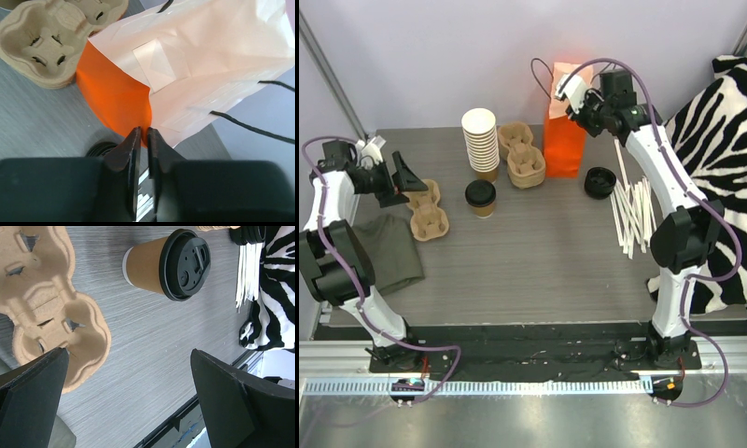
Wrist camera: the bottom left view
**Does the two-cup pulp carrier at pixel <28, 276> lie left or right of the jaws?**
Relative to the end effector, the two-cup pulp carrier at pixel <28, 276> falls on the left.

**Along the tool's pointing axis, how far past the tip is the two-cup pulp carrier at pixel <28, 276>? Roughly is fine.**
The forward offset of the two-cup pulp carrier at pixel <28, 276> from the gripper's fingertips along the approach axis is 10cm.

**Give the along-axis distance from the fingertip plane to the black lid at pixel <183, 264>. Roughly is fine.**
The remaining forward travel before the fingers are even with the black lid at pixel <183, 264> is 14cm.

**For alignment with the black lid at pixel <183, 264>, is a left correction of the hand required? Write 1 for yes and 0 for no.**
0

